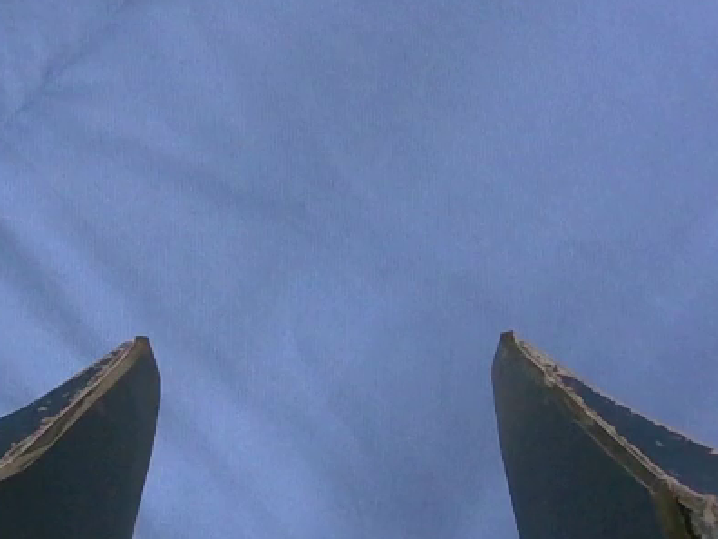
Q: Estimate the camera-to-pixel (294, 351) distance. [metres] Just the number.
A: 0.258
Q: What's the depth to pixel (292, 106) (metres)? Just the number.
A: 0.266
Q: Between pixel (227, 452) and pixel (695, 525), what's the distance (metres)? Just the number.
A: 0.200
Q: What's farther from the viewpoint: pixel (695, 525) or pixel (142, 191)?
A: pixel (142, 191)
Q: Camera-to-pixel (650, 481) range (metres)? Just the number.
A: 0.082
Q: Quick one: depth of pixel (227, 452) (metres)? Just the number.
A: 0.253
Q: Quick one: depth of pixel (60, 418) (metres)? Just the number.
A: 0.100
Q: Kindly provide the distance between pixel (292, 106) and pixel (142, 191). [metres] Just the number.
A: 0.058
